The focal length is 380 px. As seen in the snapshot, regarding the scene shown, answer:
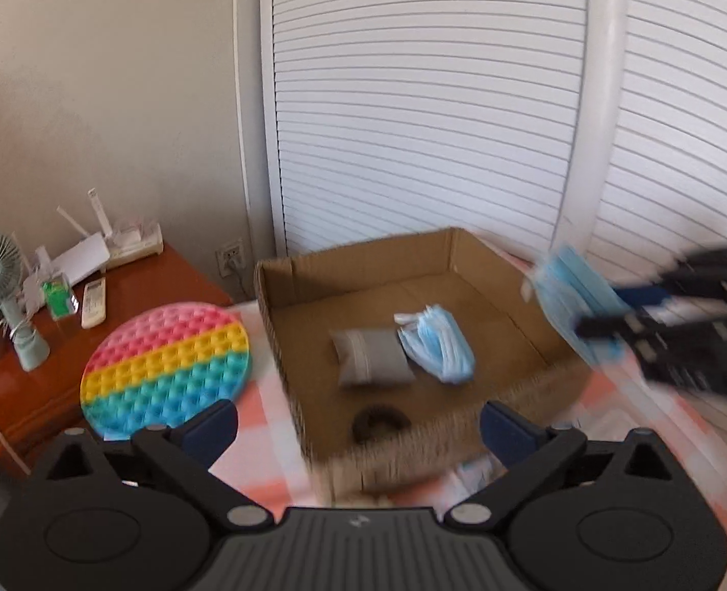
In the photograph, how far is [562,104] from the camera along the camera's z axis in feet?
1.363

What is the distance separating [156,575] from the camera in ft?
0.125

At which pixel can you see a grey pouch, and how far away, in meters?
(371,356), 0.323 meters

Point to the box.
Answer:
[287, 379]

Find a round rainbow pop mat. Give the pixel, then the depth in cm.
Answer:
(167, 369), 33.9 cm

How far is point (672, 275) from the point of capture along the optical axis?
175 mm

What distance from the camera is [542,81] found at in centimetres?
42.0

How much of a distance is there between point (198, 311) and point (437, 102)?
0.478m

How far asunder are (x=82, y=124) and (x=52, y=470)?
83.1cm

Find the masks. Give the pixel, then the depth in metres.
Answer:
(578,298), 0.219 metres

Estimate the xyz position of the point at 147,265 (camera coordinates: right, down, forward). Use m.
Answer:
(-0.410, -0.061, 0.640)

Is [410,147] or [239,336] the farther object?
[410,147]

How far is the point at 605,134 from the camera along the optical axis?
1.197 feet

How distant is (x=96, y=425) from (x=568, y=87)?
0.669 meters

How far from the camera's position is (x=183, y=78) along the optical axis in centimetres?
69.5

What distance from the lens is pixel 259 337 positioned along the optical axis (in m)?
0.399

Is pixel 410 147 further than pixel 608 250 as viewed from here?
Yes

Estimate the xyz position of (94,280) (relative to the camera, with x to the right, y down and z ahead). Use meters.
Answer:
(-0.511, -0.035, 0.592)

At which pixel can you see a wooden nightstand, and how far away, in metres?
[57, 395], 0.375 metres

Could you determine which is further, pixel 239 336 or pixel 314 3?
pixel 314 3

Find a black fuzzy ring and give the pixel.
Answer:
(381, 423)

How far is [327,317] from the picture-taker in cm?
41.1

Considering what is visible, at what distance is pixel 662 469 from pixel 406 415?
0.243 m
